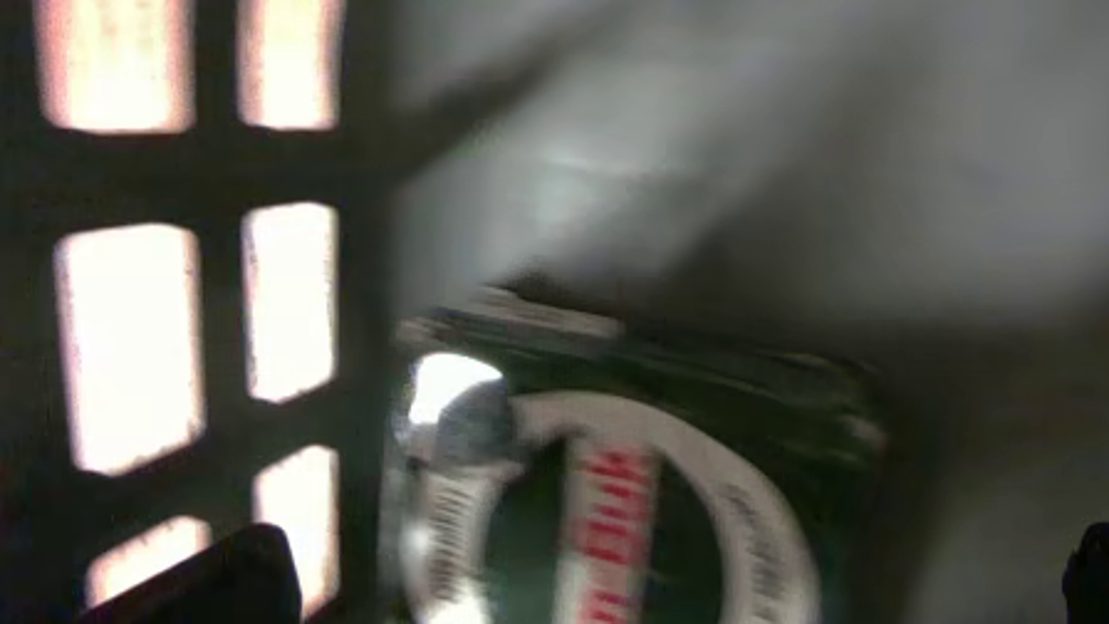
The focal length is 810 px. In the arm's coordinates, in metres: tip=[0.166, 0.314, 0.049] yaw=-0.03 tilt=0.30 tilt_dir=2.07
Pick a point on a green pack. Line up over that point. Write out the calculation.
Green pack: at (630, 469)
Spot straight below the gripper: (684, 505)
Error right in the picture ≈ -0.007 m
Error up in the picture ≈ 0.005 m
Picture right, in the arm's axes = (cos(yaw), sin(yaw)) = (cos(-0.03), sin(-0.03)) = (1.000, -0.030)
Picture up, in the arm's axes = (-sin(yaw), cos(yaw)) = (0.030, 1.000)
Move = error right × picture right + error up × picture up = -0.007 × (1.000, -0.030) + 0.005 × (0.030, 1.000) = (-0.007, 0.005) m
Goal = tip + move = (0.166, 0.314) + (-0.007, 0.005) = (0.159, 0.319) m
Length of the move = √((-0.007)² + 0.005²) = 0.009 m
Lined up before moving (within 0.02 m)? 0.009 < 0.02, so yes
